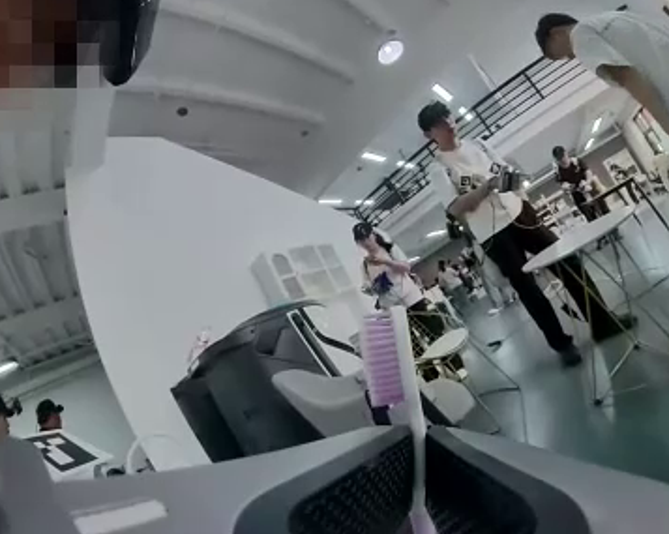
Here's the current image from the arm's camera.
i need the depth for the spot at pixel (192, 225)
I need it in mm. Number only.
2791
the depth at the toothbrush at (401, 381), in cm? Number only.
9.7
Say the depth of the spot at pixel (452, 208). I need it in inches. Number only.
57.3
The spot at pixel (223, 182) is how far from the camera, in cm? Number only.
334.0
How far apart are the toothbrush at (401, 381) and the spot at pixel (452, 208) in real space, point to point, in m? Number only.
1.534
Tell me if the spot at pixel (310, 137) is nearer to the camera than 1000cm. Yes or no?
yes
